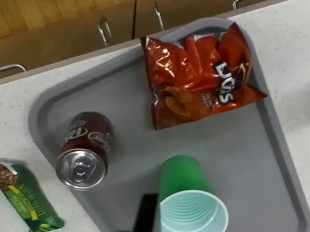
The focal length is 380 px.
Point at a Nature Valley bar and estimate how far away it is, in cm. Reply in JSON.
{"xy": [27, 197], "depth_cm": 52.3}
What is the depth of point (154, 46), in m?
0.411
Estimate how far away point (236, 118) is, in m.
0.525
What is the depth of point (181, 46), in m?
0.435
